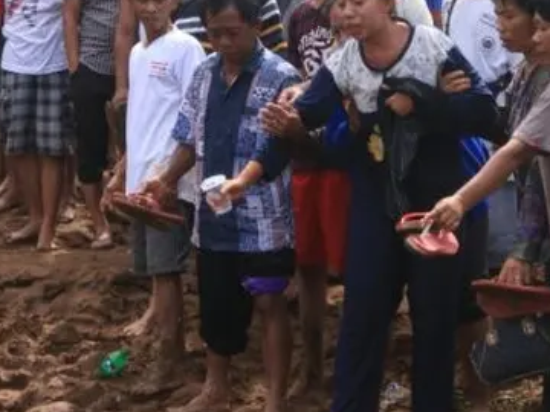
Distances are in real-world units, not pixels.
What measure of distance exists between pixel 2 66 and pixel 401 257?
373 cm

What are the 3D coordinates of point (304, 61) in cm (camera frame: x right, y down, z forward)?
(12, -59, 676)

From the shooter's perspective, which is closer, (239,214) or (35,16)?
(239,214)

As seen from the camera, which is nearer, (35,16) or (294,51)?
(294,51)

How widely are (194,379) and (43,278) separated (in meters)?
1.86

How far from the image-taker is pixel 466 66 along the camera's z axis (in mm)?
5803

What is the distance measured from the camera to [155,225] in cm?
662

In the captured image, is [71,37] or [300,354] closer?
[300,354]

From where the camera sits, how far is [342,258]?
6.37 meters

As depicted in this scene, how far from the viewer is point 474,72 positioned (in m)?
5.81

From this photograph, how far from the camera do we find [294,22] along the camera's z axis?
684 centimetres

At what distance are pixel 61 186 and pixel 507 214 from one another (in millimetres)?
3302

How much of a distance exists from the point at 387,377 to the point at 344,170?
1.02 metres

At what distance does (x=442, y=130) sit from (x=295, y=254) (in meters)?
0.92

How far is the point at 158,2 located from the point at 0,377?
77.4 inches

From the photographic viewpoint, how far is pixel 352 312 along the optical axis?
6.01m

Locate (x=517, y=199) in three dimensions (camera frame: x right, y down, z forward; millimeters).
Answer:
(932, -27, 6419)

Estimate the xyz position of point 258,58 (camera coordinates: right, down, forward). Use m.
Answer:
(-0.06, -0.57, 6.35)

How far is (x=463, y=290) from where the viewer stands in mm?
6219

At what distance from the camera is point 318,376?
6.71 m

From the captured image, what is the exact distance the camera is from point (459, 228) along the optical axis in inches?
236
